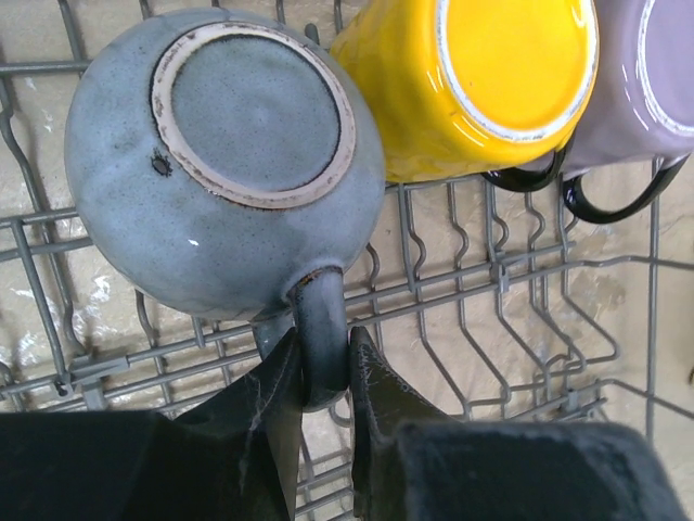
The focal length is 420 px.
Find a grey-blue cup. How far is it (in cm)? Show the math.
Pixel: (225, 154)
Edge pixels: (89, 68), (356, 258)
Size in pixels = sqrt((356 - 89)**2 + (258 - 68)**2) = 328 px
Real size ~ 8.9 cm
Distance = focal length * real size / size in pixels = 420 * 8.9 / 328 = 11.4 cm
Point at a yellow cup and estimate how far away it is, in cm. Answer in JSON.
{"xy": [475, 86], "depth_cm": 13.8}
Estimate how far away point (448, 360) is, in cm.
27.1
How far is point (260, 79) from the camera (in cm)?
11.3
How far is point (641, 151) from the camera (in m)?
0.18
